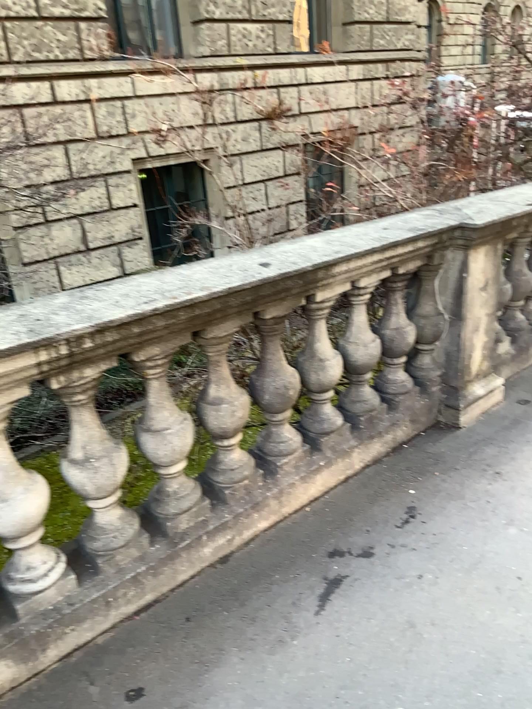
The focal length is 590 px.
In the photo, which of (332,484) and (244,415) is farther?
(332,484)

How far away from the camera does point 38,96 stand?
6.66ft

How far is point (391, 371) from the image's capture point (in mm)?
2805

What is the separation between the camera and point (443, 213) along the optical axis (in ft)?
8.70

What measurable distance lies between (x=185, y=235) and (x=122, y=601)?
2.16m

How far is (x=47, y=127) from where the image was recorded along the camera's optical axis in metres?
2.02

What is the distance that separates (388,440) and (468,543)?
2.11 feet

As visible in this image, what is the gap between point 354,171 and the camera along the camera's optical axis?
9.45ft

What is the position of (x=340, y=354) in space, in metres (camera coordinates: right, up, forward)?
(0.34, -0.03, 2.58)

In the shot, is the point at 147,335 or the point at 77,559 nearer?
the point at 147,335

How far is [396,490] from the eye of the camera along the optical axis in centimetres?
251

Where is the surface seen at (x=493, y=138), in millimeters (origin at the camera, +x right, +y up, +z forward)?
(1424, 1298, 3650)

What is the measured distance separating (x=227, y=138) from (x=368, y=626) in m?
2.05

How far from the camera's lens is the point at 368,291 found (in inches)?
101

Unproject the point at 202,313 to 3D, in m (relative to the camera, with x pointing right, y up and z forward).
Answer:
(-0.19, 0.10, 1.82)

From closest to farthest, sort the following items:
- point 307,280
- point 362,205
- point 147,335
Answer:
point 147,335 → point 307,280 → point 362,205

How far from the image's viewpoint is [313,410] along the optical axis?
2.53 meters

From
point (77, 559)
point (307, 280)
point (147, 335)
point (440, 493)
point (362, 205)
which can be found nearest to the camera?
point (147, 335)

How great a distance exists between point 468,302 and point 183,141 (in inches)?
60.7

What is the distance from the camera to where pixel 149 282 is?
177 cm

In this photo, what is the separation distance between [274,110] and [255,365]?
41.4 inches

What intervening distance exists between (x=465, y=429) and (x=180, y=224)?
196cm

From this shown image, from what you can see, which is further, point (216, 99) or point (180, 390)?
point (216, 99)
